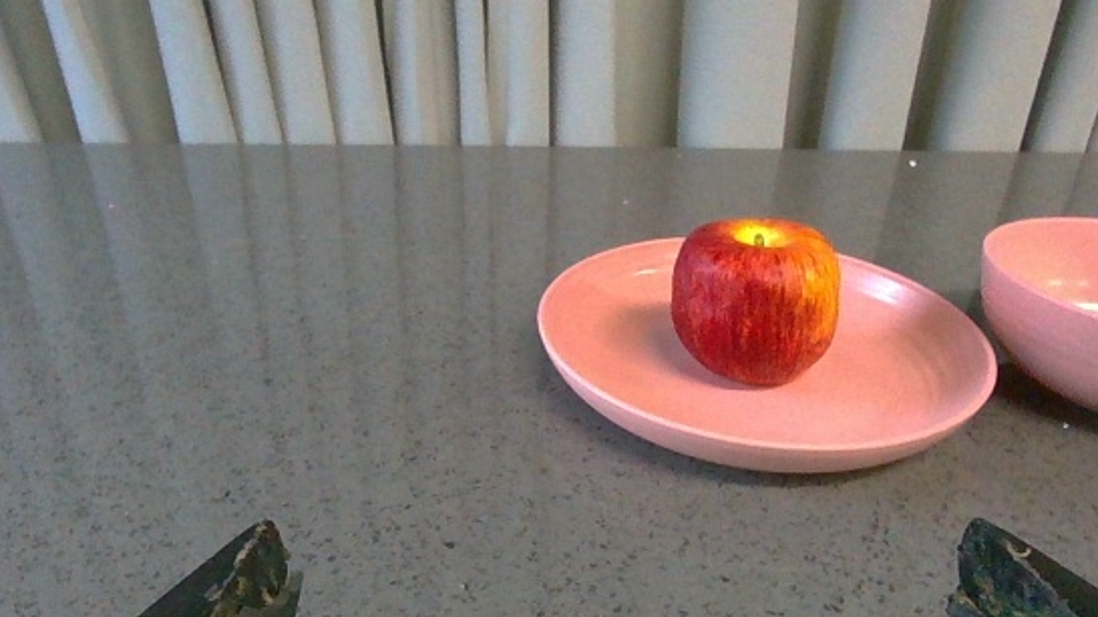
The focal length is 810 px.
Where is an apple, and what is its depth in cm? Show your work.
Pixel: (753, 280)
Edge pixels: (673, 296), (837, 306)
Apparent size = √((837 - 673)² + (306 - 296)²) = 164 px
True size ≈ 6.6 cm
Distance = focal length · true size / apparent size = 810 · 6.6 / 164 = 32.6 cm
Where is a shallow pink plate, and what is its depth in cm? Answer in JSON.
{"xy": [905, 372], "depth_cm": 35.4}
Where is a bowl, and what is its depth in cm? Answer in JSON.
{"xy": [1074, 322], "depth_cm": 30.3}
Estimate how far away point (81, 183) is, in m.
0.619
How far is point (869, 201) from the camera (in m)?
0.595
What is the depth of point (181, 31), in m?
0.667
